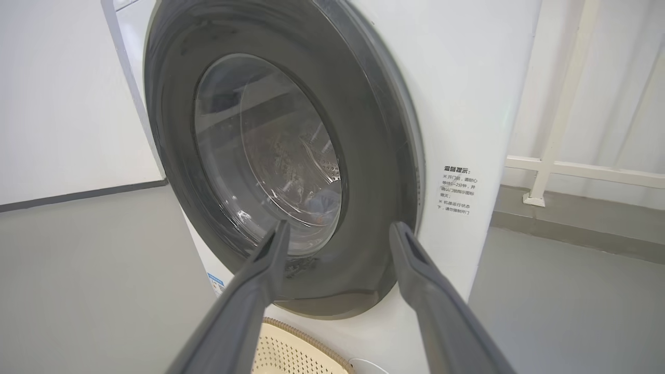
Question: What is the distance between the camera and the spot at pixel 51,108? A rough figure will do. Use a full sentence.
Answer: Along the camera's viewing axis, the spot at pixel 51,108 is 118cm out.

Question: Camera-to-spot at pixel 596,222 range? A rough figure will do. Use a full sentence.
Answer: The camera is separated from the spot at pixel 596,222 by 79cm.

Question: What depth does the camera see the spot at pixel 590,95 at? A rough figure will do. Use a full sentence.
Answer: The image puts the spot at pixel 590,95 at a depth of 71cm.

